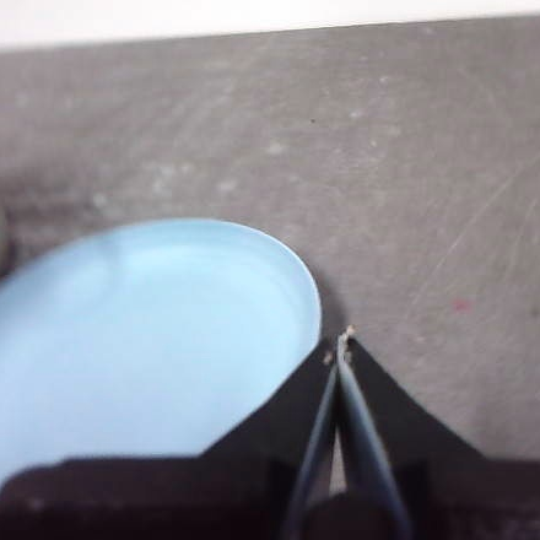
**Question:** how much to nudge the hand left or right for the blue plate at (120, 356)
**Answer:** Left: 0.116 m

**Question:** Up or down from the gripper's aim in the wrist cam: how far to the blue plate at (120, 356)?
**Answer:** Down: 0.092 m

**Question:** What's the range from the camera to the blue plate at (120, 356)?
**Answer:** Approx. 0.298 m

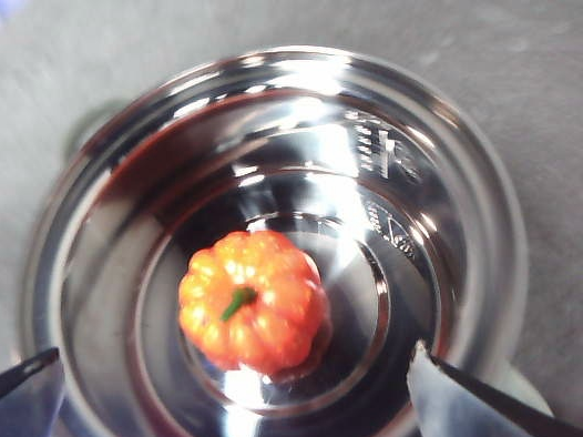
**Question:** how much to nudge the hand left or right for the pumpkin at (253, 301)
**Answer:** Right: 0.008 m

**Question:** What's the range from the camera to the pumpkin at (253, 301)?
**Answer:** Approx. 0.252 m

